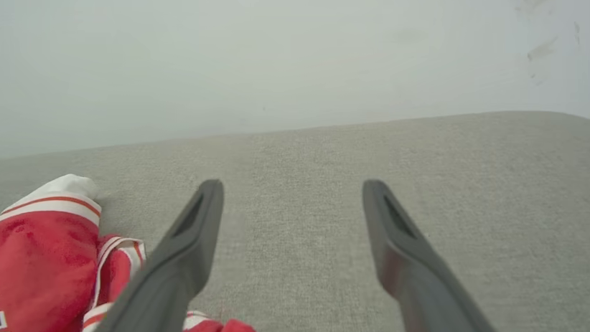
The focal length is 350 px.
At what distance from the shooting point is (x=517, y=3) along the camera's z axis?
0.51 m

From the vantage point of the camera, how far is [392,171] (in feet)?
1.12

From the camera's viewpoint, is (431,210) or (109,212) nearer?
(431,210)

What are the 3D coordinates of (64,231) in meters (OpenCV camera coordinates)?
(-0.156, 0.045, 0.231)

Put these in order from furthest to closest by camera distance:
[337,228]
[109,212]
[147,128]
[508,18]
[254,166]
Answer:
1. [147,128]
2. [508,18]
3. [254,166]
4. [109,212]
5. [337,228]

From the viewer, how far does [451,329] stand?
65 mm

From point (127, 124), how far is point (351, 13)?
1.440 ft

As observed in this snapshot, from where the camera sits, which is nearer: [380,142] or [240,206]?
[240,206]

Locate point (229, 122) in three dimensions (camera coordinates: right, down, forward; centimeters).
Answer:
(-11.9, -7.8, 63.3)

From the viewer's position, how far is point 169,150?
1.436ft

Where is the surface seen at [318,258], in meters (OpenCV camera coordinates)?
(0.017, 0.068, 0.257)

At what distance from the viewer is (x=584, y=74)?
1.855ft

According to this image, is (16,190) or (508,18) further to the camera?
(508,18)

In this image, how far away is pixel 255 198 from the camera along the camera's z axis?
0.32 metres

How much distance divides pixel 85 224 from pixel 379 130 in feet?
1.06

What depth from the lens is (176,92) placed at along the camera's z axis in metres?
0.60

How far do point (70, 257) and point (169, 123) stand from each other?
1.473 ft

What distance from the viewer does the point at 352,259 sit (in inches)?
9.99

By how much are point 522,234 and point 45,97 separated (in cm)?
74.0

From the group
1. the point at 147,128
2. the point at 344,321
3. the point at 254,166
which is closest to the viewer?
the point at 344,321

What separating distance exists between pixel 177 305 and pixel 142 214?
275 mm

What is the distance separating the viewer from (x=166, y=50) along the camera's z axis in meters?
0.57
